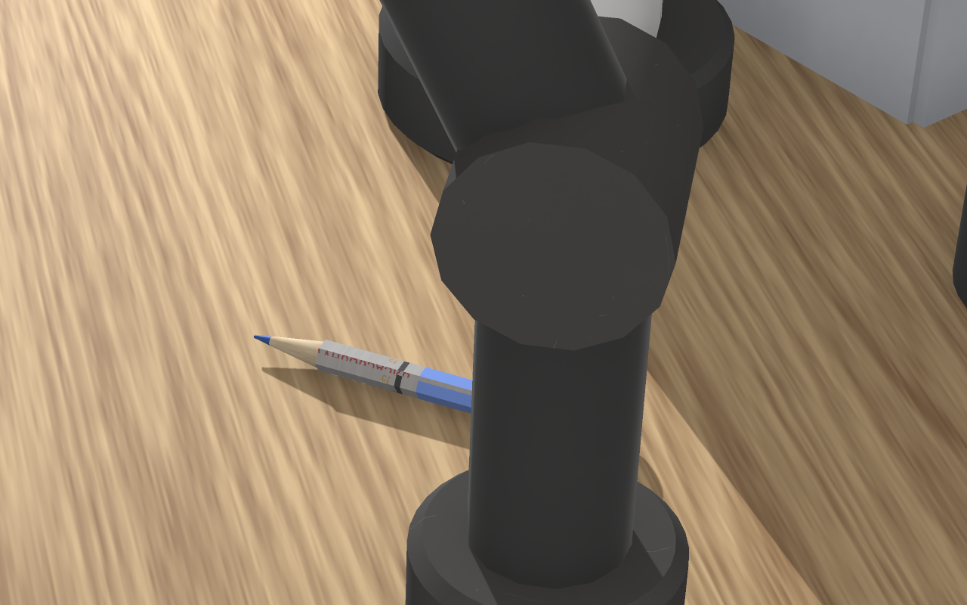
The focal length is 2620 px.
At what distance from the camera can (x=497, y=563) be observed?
27.88 inches

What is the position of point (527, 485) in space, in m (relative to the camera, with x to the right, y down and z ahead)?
(0.012, 0.048, 0.687)

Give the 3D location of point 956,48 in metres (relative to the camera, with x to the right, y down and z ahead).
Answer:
(0.175, -0.094, 0.969)

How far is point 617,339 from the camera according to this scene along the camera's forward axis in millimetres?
664

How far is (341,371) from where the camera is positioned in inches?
32.81

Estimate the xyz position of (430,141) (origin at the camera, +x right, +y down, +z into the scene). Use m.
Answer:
(-0.019, -0.058, 0.943)

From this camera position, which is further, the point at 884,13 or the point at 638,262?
the point at 884,13

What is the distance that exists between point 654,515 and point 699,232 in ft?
0.667

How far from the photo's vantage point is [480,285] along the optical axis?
25.27 inches

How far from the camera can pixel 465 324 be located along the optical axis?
86.6 centimetres

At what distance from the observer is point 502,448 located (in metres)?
0.686

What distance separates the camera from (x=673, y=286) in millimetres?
888

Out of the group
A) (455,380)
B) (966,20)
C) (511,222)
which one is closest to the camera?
(511,222)

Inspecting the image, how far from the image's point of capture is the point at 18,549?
0.765 metres

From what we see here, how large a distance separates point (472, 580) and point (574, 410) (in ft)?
0.213

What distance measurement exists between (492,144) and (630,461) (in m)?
0.114

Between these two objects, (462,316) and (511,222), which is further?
(462,316)

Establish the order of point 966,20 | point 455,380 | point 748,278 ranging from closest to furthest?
point 455,380
point 748,278
point 966,20

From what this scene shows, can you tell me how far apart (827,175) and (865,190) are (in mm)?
16

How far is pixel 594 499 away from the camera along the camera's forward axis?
69.1 centimetres

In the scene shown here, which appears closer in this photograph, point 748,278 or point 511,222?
point 511,222

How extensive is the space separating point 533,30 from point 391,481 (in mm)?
219

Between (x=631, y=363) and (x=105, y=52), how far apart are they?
1.295 ft
